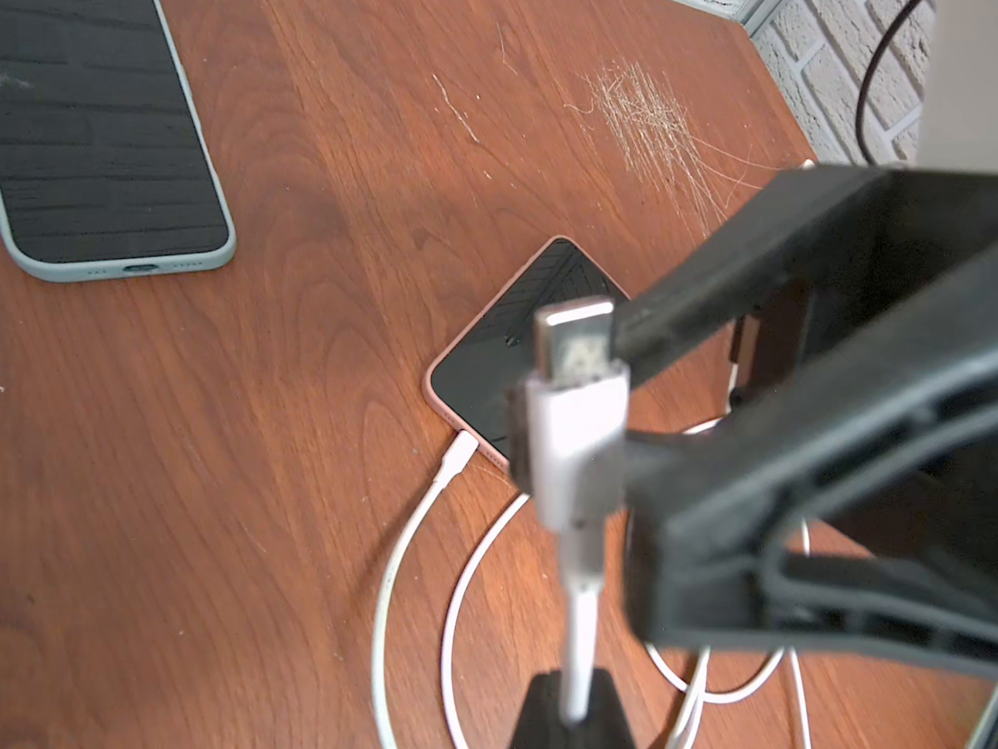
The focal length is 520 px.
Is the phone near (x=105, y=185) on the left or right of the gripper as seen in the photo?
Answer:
left
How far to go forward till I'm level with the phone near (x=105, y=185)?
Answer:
16.4 cm
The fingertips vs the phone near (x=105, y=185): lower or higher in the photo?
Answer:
lower
